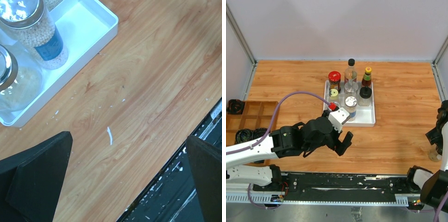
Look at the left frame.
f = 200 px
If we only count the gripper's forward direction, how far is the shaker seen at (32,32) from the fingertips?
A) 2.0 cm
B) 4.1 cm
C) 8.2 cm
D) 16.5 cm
D
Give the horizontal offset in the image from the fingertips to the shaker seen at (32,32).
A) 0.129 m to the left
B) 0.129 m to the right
A
